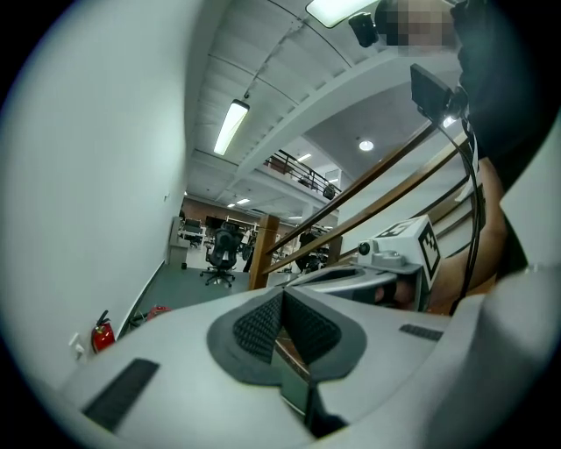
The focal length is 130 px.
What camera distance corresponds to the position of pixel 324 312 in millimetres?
67

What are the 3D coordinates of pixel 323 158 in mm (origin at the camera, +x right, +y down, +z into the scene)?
(1841, -2741, 5103)

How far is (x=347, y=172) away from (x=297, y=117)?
5.621 m

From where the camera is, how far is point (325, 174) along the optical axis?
6245 mm

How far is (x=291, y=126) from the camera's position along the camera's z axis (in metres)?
1.410

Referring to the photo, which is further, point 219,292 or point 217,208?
point 217,208

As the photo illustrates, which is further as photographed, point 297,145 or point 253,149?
point 297,145

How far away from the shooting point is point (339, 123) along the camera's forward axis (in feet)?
11.027

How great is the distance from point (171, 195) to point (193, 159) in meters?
1.167

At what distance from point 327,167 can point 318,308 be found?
674.2cm

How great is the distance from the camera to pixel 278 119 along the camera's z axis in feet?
5.022

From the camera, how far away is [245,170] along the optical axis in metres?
2.813

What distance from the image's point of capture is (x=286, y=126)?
56.23 inches

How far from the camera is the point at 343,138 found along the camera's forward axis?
12.917 feet

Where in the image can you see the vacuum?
[158,311]

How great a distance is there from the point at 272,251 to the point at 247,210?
5.321 meters

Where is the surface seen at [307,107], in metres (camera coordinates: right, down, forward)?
(0.282, -1.204, 1.103)
